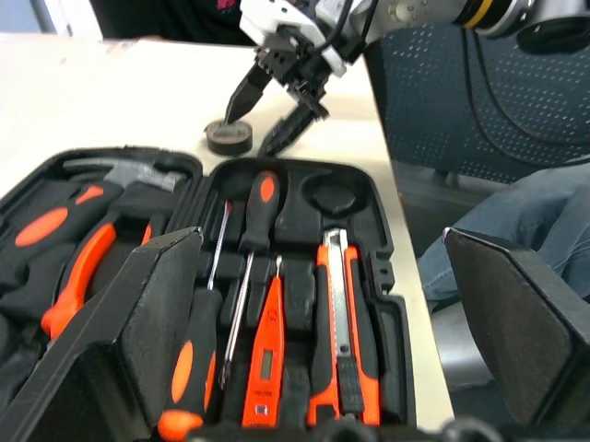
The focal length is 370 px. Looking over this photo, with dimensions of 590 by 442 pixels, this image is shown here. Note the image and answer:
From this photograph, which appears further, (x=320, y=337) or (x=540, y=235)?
(x=540, y=235)

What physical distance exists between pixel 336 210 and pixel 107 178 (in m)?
0.194

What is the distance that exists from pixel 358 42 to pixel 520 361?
0.948ft

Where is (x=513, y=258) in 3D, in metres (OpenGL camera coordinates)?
(0.046, -0.008, -0.074)

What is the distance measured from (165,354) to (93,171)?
0.292 meters

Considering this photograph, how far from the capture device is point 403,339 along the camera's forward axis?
8.15 inches

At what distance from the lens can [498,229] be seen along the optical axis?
924 mm

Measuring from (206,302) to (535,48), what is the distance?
0.351 m

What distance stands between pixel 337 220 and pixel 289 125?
0.364ft

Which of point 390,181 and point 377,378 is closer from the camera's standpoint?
point 377,378

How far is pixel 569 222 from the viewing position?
30.83 inches

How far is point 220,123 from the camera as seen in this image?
1.302 ft

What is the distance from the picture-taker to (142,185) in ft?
0.991

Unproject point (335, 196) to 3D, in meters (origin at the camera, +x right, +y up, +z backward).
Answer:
(0.037, 0.020, -0.312)

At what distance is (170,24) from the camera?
811mm

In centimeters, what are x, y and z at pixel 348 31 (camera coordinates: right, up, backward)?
(4.7, 15.3, -29.4)

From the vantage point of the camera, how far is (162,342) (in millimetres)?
73

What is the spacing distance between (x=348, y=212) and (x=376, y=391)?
145 millimetres

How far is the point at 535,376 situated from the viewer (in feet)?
0.218

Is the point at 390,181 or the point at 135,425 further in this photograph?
the point at 390,181

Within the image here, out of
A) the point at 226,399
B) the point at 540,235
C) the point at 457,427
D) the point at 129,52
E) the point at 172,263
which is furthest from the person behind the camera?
the point at 540,235

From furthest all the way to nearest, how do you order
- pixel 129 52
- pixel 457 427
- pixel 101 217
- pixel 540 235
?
pixel 540 235 → pixel 129 52 → pixel 101 217 → pixel 457 427

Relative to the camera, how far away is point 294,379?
0.644 ft
